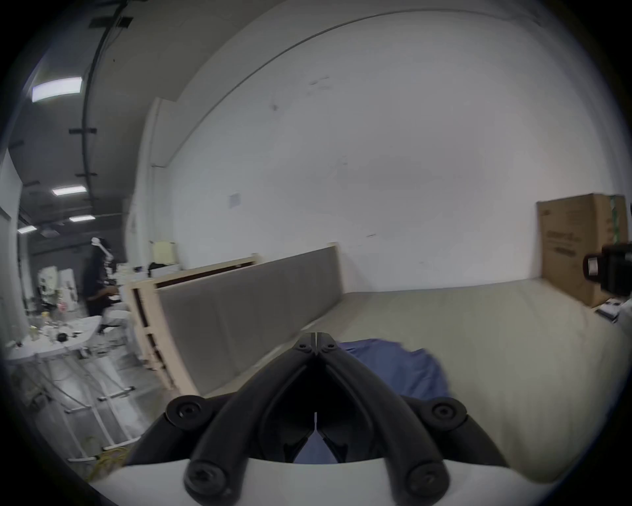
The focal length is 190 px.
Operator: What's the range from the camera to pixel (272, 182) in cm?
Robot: 160
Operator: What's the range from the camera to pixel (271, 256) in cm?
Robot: 172
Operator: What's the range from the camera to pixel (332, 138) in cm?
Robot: 127
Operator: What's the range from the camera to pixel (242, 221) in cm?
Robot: 188
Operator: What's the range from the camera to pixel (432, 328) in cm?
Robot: 62
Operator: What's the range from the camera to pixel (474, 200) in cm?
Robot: 86
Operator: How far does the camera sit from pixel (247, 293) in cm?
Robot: 63
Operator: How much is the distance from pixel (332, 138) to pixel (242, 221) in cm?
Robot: 123
